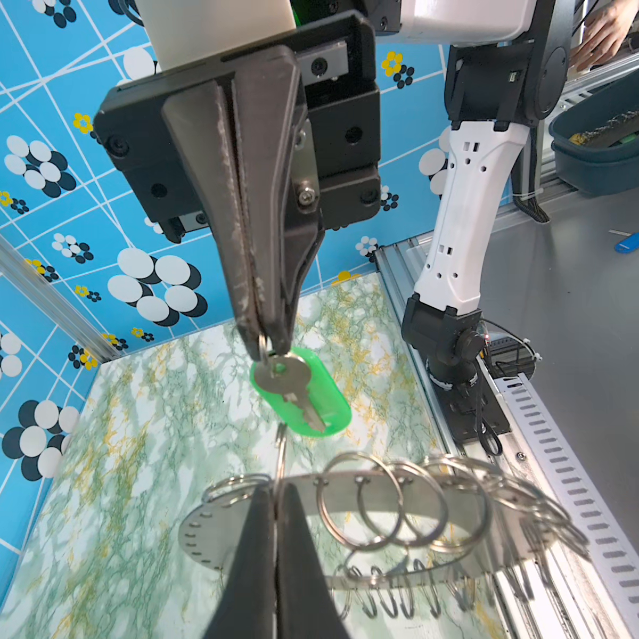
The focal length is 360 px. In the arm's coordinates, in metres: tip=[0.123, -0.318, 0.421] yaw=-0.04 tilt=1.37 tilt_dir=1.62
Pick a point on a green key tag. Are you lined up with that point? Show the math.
Green key tag: pixel (323, 389)
Spot straight below the gripper: below the picture
Offset right in the picture ≈ 0.021 m
Offset up in the picture ≈ 0.023 m
Picture right, in the arm's axes = (cos(yaw), sin(yaw)) = (cos(-0.04), sin(-0.04)) = (0.999, -0.040)
Picture up, in the arm's axes = (-sin(yaw), cos(yaw)) = (0.040, 0.999)
Move = offset right * picture right + offset up * picture up = 0.021 * (0.999, -0.040) + 0.023 * (0.040, 0.999) = (0.022, 0.022) m
Target = tip + move = (0.123, -0.318) + (0.022, 0.022) = (0.145, -0.296) m
Length of the move = sqrt(0.022^2 + 0.022^2) = 0.031 m
Lined up (within 0.02 m)? 0.031 >= 0.02, so no
